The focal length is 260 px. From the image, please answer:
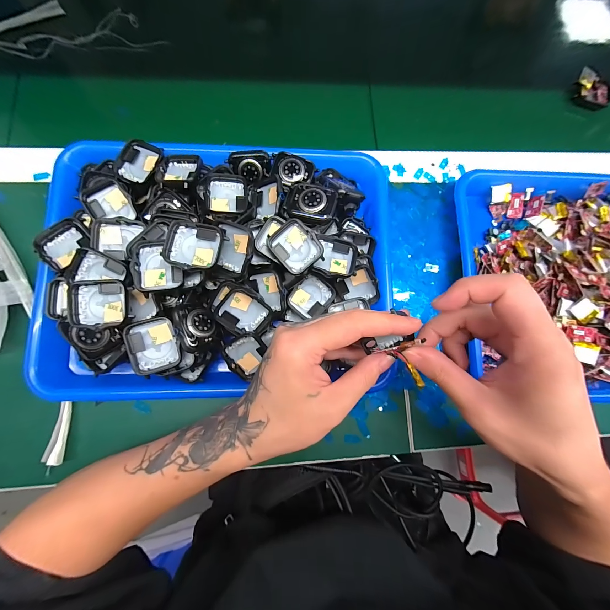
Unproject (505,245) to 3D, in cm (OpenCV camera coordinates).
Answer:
(22.3, -6.7, 29.1)

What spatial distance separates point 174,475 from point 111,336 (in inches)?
4.87

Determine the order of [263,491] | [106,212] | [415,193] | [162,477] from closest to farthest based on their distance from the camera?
[162,477] → [106,212] → [415,193] → [263,491]

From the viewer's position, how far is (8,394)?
0.263m

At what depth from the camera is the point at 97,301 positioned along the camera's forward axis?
0.699 ft

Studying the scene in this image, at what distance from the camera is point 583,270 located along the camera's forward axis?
260 millimetres

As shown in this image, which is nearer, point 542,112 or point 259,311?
point 259,311

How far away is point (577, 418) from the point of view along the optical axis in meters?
0.135

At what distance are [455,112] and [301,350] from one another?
5.131ft

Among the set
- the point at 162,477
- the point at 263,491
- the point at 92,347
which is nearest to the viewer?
the point at 162,477

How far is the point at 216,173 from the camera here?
9.80 inches

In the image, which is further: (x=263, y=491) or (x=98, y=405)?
(x=263, y=491)

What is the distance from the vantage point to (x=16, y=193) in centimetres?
28.5

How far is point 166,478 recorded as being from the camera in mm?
177

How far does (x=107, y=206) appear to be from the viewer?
0.241 meters

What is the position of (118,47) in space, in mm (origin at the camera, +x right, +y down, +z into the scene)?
(-227, -313, 317)

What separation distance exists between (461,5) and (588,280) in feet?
4.335

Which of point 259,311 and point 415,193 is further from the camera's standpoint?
point 415,193

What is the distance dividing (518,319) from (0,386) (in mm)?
438

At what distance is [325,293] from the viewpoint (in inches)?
10.38

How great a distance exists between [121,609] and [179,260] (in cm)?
27.9

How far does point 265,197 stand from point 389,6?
1.417 metres

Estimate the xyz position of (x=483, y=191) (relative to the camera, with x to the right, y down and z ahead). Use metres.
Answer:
(0.207, -0.132, 0.302)
